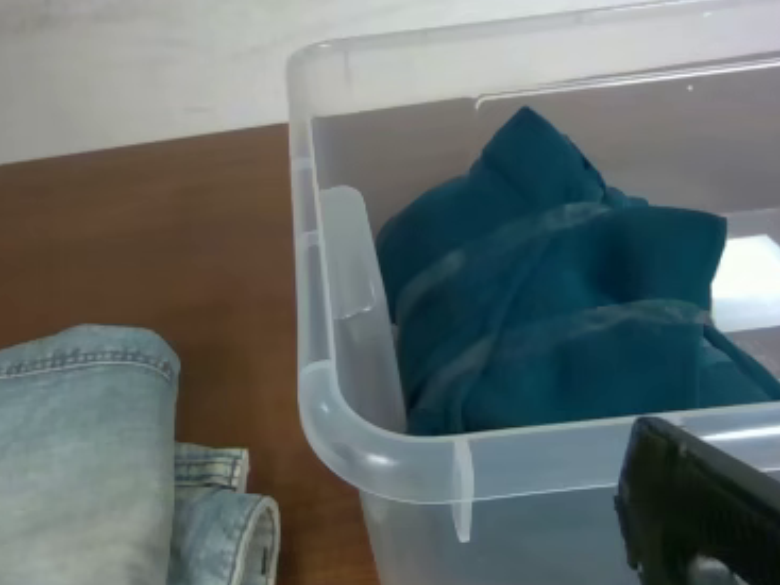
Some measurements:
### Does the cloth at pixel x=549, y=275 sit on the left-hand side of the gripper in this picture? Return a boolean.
False

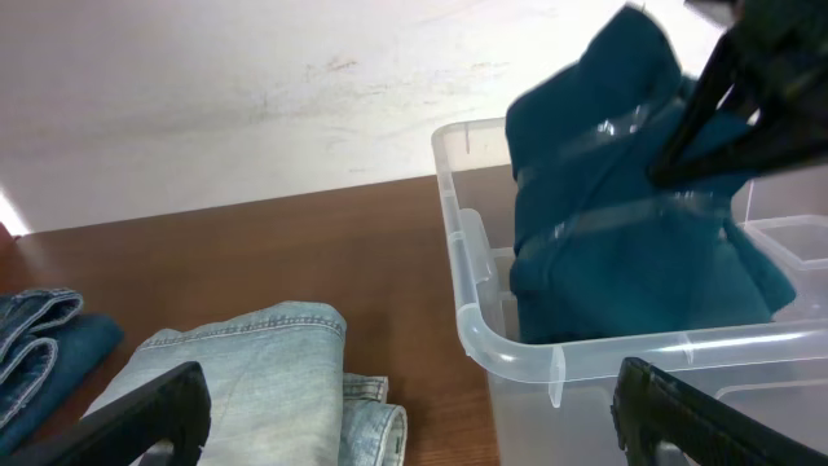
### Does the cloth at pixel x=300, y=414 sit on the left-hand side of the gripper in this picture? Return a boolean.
True

